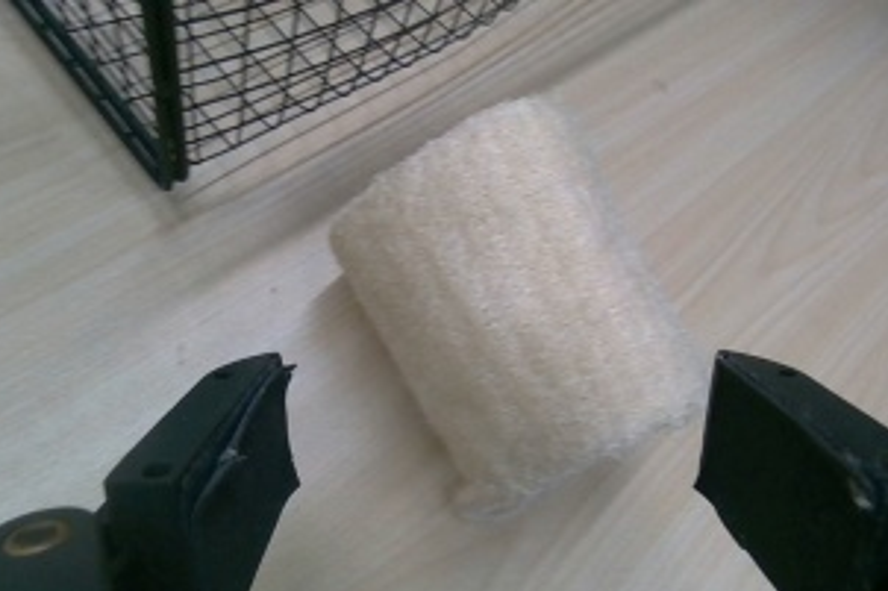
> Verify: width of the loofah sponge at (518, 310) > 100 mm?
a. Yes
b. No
b
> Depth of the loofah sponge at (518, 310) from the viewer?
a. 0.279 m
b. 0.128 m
b
